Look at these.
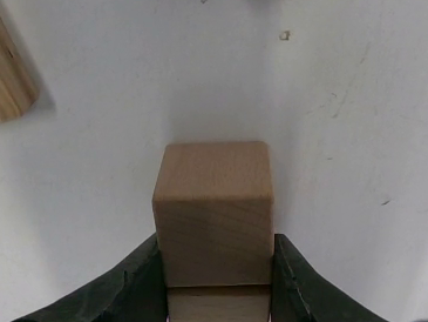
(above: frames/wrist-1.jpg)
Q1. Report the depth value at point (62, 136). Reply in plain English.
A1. I'd say 13.8 centimetres.

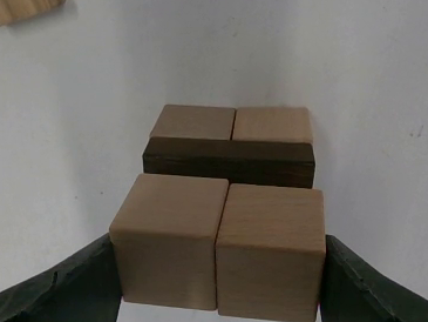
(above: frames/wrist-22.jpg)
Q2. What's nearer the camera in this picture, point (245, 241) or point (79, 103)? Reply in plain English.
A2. Going with point (245, 241).

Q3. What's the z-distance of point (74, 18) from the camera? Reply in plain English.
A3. Approximately 18.5 centimetres.

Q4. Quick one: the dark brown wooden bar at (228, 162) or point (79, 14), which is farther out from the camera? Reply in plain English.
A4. Point (79, 14), it's more distant.

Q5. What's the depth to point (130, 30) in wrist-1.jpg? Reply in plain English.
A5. 12.2 centimetres, roughly.

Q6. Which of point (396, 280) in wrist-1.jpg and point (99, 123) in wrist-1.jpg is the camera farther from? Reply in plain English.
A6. Point (396, 280) in wrist-1.jpg lies farther out.

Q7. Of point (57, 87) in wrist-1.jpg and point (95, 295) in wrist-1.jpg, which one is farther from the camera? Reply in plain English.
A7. point (57, 87) in wrist-1.jpg

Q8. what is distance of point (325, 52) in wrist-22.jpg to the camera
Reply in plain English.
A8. About 18.0 centimetres from the camera.

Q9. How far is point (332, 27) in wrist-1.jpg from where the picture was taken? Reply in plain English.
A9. The depth is 12.1 centimetres.

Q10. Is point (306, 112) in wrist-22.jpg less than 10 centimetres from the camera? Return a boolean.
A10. false

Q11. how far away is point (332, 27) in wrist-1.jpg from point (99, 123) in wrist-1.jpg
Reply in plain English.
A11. About 7.0 centimetres.

